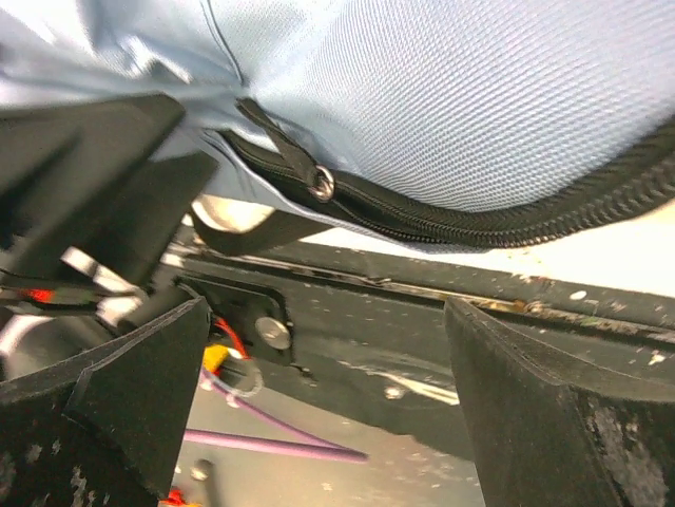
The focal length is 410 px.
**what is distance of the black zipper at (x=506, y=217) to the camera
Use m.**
That's 0.092 m.

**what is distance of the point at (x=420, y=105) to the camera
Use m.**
That's 0.094 m.

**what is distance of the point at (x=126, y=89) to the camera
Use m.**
That's 0.176 m.

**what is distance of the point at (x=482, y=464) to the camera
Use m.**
That's 0.110 m.

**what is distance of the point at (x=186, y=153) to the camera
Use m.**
That's 0.217 m.

